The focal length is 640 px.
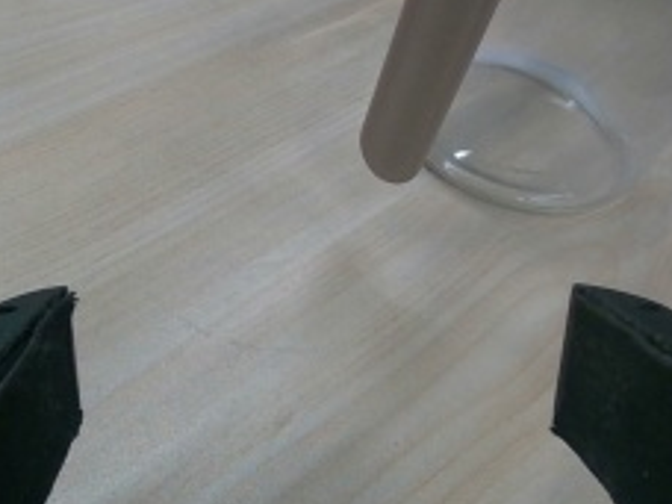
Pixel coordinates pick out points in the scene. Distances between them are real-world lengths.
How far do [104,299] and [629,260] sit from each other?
143mm

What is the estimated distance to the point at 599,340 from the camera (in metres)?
0.09

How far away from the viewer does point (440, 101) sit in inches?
5.47

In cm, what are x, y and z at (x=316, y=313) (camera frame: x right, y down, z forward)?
(-0.5, 1.5, 15.5)

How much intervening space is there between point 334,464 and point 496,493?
0.04 metres

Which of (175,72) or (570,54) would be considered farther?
(175,72)

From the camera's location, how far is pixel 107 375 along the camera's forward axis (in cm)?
13.4

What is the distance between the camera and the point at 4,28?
0.652 ft

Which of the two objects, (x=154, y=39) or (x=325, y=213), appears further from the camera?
(x=154, y=39)

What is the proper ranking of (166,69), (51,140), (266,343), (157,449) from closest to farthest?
(157,449) → (266,343) → (51,140) → (166,69)

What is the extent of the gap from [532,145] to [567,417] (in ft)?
0.31

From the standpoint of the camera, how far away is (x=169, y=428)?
13.0 cm

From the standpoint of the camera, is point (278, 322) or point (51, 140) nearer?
point (278, 322)

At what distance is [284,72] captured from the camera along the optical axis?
0.694ft

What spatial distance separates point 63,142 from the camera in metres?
0.17

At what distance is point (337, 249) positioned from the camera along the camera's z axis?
0.17 metres

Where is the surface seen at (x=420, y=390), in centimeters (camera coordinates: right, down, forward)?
(1.9, 3.2, 14.8)

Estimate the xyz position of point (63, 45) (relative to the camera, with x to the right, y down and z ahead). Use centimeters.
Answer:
(-8.8, -6.6, 19.9)

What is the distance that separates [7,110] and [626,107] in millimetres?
165

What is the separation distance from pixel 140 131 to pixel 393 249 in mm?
80

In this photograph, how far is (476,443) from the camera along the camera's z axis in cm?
14.3

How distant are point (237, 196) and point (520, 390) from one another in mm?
87

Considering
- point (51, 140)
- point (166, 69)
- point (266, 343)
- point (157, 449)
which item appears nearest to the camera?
point (157, 449)
